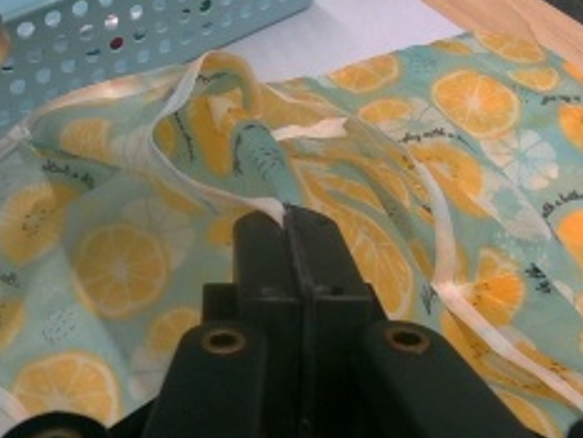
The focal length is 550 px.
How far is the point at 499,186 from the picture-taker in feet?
0.973

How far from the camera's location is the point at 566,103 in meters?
0.334

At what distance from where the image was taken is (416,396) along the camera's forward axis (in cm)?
6.4

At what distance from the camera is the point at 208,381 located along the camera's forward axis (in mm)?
65

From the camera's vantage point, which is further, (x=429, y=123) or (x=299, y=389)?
(x=429, y=123)

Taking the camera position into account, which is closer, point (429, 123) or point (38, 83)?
point (38, 83)

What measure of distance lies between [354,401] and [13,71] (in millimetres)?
263

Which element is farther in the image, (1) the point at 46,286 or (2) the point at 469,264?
(2) the point at 469,264

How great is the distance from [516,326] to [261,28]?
24.4 centimetres

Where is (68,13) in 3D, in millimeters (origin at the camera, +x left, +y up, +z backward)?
(113, 104, -265)

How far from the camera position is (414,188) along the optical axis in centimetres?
27.3

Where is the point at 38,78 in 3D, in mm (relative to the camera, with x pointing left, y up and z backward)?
(138, 77, -284)

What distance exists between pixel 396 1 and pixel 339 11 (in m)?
0.044

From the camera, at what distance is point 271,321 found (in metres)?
0.083

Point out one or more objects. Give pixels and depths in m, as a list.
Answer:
- perforated basket wall (116, 36): 0.295 m
- cloth bag (504, 158): 0.311 m

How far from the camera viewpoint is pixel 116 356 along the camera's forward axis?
238mm

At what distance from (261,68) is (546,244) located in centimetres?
19.4

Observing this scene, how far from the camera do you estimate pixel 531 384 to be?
0.246 meters
